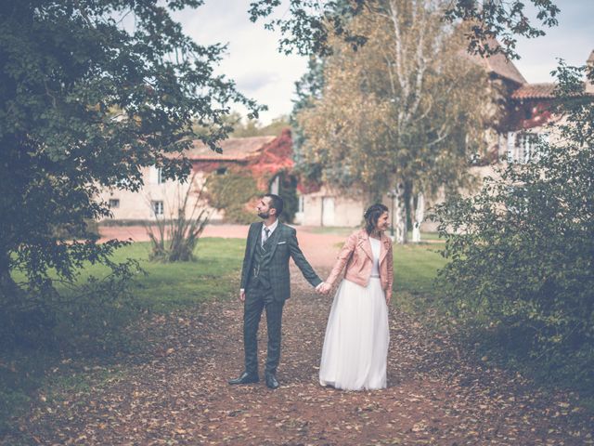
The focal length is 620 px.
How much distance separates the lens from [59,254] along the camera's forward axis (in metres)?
7.39

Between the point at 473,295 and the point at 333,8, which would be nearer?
the point at 473,295

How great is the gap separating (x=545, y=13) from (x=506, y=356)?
191 inches

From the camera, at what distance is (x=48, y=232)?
7434mm

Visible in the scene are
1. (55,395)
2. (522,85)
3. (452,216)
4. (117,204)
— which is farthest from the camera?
(117,204)

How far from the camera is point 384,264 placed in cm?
667

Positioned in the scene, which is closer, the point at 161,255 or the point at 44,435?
the point at 44,435

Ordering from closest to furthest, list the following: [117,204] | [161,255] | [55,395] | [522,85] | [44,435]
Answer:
[44,435]
[55,395]
[161,255]
[522,85]
[117,204]

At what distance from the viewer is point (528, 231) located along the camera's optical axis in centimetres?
677

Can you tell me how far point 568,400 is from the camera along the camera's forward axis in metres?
6.01

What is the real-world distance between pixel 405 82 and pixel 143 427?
21.1m

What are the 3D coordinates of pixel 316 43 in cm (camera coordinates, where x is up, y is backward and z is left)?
(295, -1023, -33)

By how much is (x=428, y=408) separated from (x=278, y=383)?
1679 millimetres

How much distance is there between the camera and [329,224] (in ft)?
138

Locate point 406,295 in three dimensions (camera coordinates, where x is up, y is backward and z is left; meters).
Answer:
(-1.49, -12.72, -2.25)

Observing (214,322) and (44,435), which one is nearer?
(44,435)

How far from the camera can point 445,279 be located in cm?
743

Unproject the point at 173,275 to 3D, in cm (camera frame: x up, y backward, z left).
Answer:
(-124, -1469, 293)

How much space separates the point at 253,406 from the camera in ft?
20.0

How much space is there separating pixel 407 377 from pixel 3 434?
4189 mm

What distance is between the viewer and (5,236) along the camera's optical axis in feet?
22.9

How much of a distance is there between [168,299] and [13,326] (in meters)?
4.44

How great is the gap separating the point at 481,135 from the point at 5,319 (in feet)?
68.2
